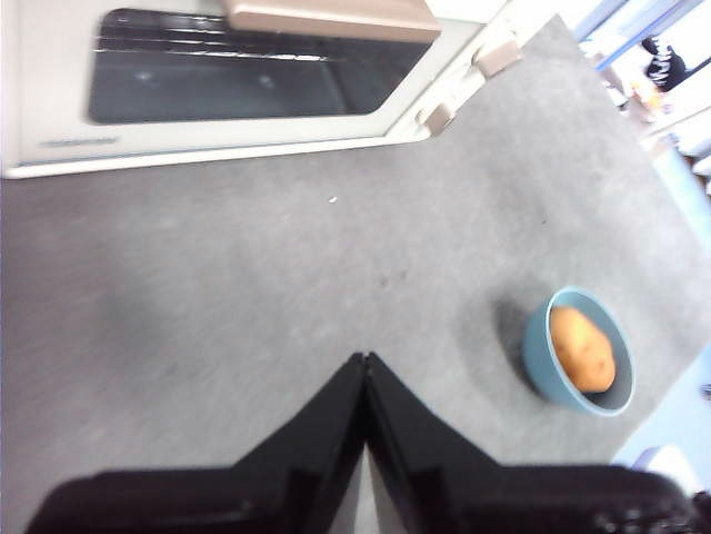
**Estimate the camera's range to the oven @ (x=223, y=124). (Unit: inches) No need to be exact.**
14 inches.

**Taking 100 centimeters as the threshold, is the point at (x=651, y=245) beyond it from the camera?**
Nope.

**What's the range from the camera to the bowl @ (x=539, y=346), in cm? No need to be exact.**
45 centimeters.

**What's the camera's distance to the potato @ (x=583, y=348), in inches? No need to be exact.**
18 inches.

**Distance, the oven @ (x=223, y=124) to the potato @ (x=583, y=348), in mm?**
360 millimeters.

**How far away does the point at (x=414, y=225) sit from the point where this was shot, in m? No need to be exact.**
0.50 meters.

